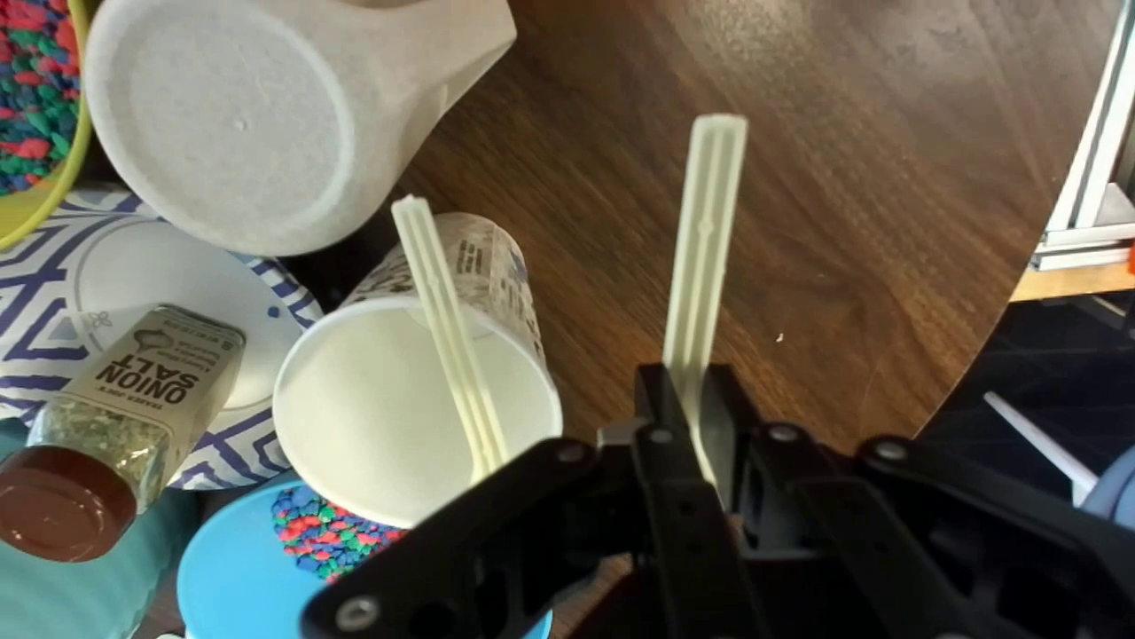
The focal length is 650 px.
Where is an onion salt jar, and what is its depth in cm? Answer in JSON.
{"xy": [134, 400], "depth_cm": 24.2}
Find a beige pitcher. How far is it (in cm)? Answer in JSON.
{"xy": [240, 125], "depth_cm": 16.5}
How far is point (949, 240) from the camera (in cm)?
30.1
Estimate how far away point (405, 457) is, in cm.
21.3
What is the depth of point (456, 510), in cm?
10.4
